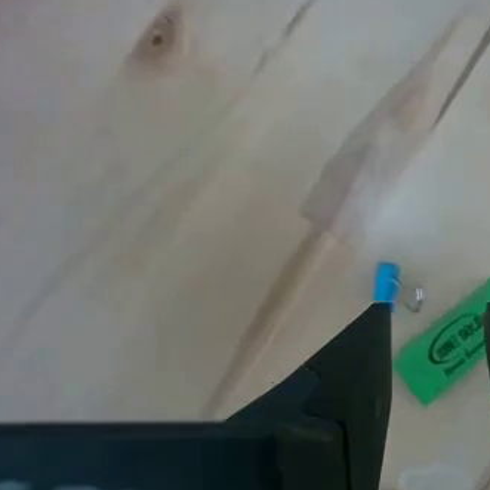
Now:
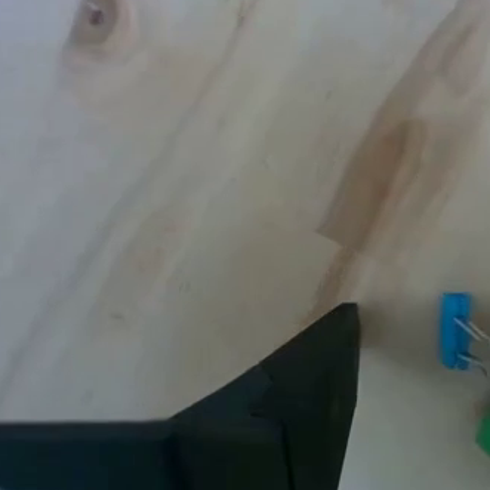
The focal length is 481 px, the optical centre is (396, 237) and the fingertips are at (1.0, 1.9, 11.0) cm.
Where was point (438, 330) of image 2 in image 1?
[373, 285]
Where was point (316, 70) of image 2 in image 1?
[311, 102]
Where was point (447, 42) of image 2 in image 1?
[399, 96]
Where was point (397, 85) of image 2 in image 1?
[363, 120]
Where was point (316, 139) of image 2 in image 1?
[304, 149]
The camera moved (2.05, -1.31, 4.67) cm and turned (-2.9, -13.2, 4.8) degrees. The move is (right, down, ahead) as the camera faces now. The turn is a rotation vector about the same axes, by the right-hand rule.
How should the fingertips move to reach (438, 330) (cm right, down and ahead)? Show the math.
Match in image 1: (373, 285)
Lens distortion: small
With the camera's turn undone = (373, 285) rotated by (2.9, 13.2, -4.8) degrees = (488, 258)
Parallax in y = 258 − 330 = -72 px
Pixels from centre = 258 − 237 = 21 px
Depth = (focal length × move down − pixels from centre × move ahead) / parallax = (481 × (-1.31) − 21 × 4.67) / (-72) = (-630.11 − 98.07) / (-72) = -728.18 / (-72) = 10.1 cm
Right of the camera = (x − centre x) × depth / focal length = (438 − 396) × 10.1 / 481 = 0.9 cm
Down from the camera = (y − centre y) × depth / focal length = (330 − 237) × 10.1 / 481 = 2.0 cm
Offset = (right, down, depth) − fingertips = (0.9, 2.0, 10.1) − (1.0, 1.9, 11.0) = (-0.1, 0.1, -0.9) cm
Is that point where the fingertips would close? yes
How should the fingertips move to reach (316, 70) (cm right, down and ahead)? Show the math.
Match in image 1: (311, 102)
Lens distortion: small
With the camera's turn undone = (311, 102) rotated by (2.9, 13.2, -4.8) degrees = (410, 81)
Parallax in x = 410 − 316 = 94 px
Pixels from centre = 410 − 396 = 14 px
Depth = (focal length × move right − pixels from centre × move ahead) / parallax = (481 × 2.05 − 14 × 4.67) / 94 = (986.05 − 65.38) / 94 = 920.67 / 94 = 9.8 cm
Right of the camera = (x − centre x) × depth / focal length = (316 − 396) × 9.8 / 481 = -1.6 cm
Down from the camera = (y − centre y) × depth / focal length = (70 − 237) × 9.8 / 481 = -3.4 cm
Offset = (right, down, depth) − fingertips = (-1.6, -3.4, 9.8) − (1.0, 1.9, 11.0) = (-2.6, -5.3, -1.2) cm
Is that point where the fingertips would close? no
